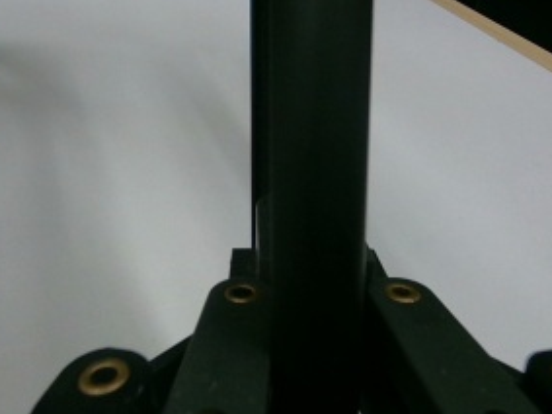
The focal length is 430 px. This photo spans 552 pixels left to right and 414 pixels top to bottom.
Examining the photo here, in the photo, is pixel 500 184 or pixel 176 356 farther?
pixel 500 184

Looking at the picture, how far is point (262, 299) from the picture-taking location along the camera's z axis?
7.6 cm

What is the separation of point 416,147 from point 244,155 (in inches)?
4.74

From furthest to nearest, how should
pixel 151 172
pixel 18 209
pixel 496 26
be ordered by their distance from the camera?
pixel 496 26, pixel 151 172, pixel 18 209

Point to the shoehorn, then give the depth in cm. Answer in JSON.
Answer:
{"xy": [313, 163], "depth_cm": 5.5}

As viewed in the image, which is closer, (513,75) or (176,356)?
(176,356)

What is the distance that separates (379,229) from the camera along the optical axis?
23.5 centimetres

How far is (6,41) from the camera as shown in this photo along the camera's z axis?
33.2 cm

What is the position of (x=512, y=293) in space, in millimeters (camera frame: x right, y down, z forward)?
(118, 43, 215)

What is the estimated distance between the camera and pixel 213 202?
0.767 feet

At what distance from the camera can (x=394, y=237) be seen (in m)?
0.23

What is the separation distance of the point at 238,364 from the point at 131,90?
11.16 inches

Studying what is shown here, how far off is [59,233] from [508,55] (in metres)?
0.44

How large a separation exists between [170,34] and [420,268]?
296 mm

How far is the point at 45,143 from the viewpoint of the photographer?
0.25 metres

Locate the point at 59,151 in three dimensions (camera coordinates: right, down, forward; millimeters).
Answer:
(-130, -33, 248)

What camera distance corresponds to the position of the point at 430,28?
0.46 meters

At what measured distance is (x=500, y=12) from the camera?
4.776ft
